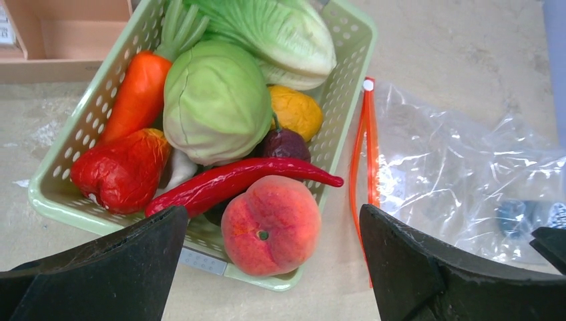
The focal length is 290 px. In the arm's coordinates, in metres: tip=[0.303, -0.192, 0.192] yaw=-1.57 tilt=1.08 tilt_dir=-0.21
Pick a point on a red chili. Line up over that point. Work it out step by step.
Red chili: at (223, 182)
Spot straight below the gripper: (241, 213)
Error right in the picture: about -0.012 m
Error up in the picture: about 0.024 m
Picture right, in the arm's axes = (cos(yaw), sin(yaw)) = (cos(-1.57), sin(-1.57)) = (0.001, -1.000)
Picture up, in the arm's axes = (-sin(yaw), cos(yaw)) = (1.000, 0.001)
Move = error right * picture right + error up * picture up = -0.012 * (0.001, -1.000) + 0.024 * (1.000, 0.001) = (0.024, 0.012) m
Target = tip + move = (0.303, -0.192) + (0.024, 0.012) = (0.327, -0.180) m
Length of the move = sqrt(0.024^2 + 0.012^2) = 0.027 m
Lined up already (within 0.02 m)? 0.027 >= 0.02, so no
